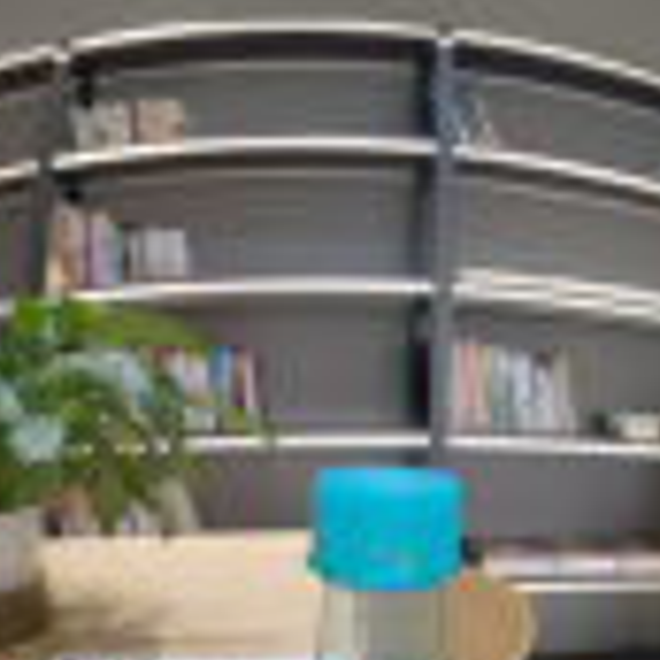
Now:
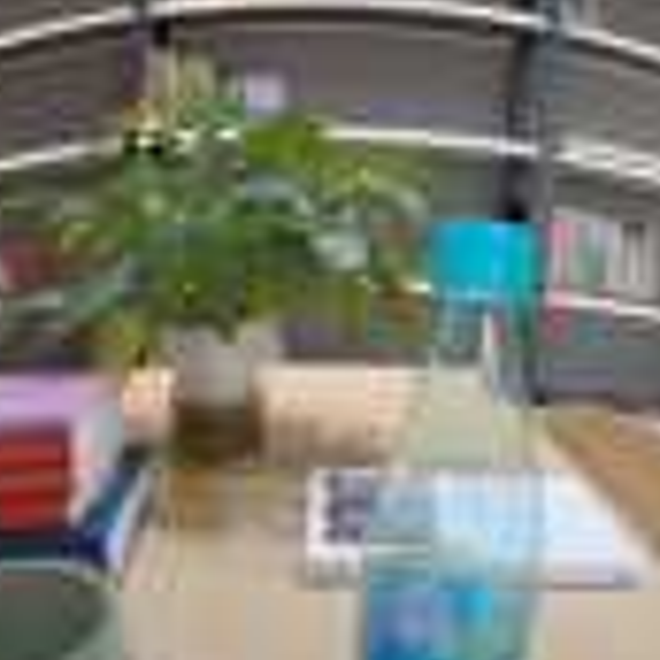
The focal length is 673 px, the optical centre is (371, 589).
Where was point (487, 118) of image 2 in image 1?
[388, 257]
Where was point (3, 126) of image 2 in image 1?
out of view
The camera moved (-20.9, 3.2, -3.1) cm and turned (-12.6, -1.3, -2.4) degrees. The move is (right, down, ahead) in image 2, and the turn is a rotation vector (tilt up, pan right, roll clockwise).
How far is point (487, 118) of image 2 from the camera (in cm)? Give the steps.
In image 1: (388, 257)
Lens distortion: too large to triangulate
Estimated depth ≈ 164.1 cm
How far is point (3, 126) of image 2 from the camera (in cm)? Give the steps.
In image 1: out of view, so can't triangulate
Estimated depth ≈ 147.0 cm
